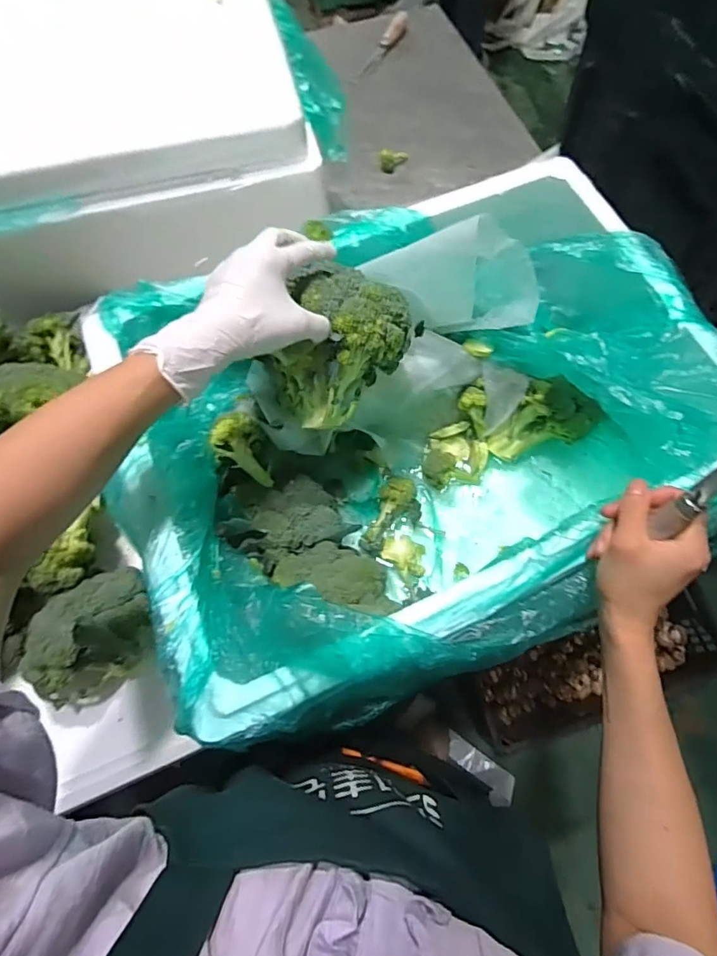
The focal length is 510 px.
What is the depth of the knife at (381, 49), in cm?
99.5
